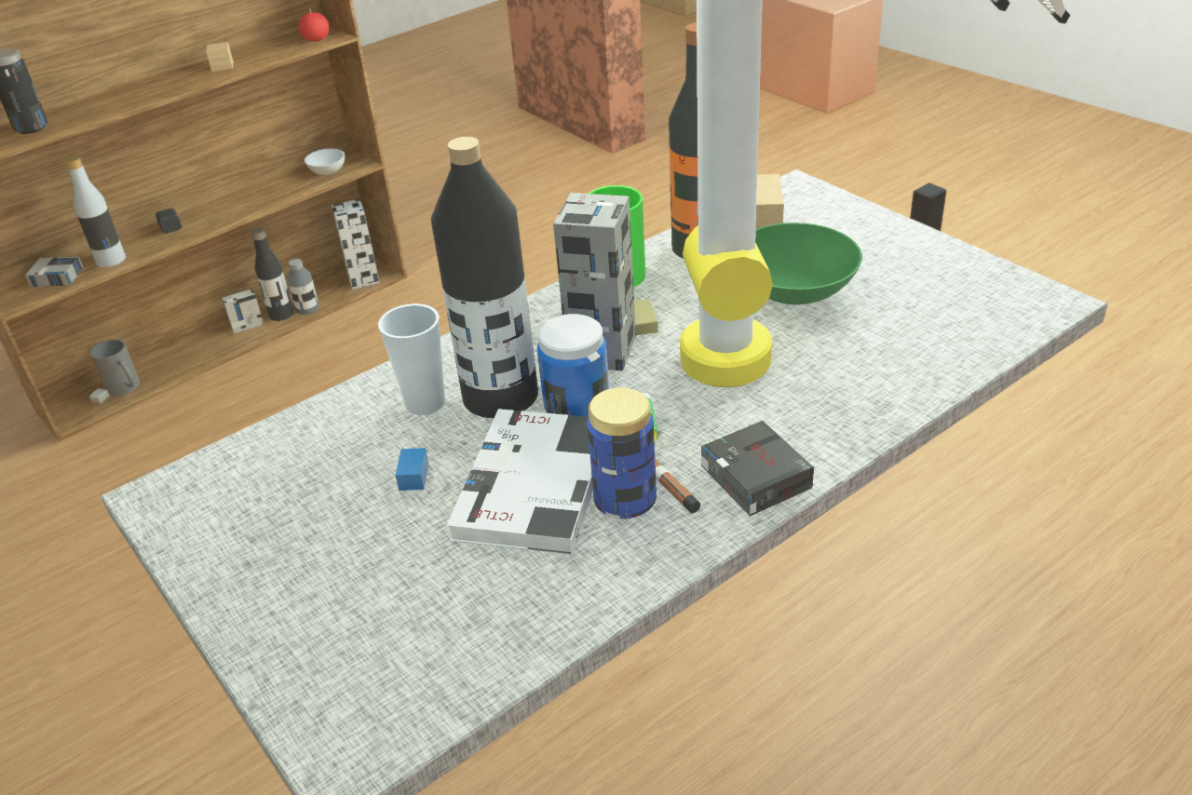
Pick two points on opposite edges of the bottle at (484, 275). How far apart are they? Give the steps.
Physical size ~ 8.6 cm
Edge pixels: (442, 283), (524, 269)
Size in the image = sqrt((524 - 442)**2 + (283 - 269)**2) = 83 px
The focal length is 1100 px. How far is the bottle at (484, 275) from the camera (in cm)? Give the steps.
Distance = focal length * physical size / size in the image = 1100 * 8.6 / 83 = 114.0 cm
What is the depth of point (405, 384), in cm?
121.6
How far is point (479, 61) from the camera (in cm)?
392.4
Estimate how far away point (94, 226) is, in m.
2.237
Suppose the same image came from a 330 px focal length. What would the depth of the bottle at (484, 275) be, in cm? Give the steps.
Distance = focal length * physical size / size in the image = 330 * 8.6 / 83 = 34.2 cm
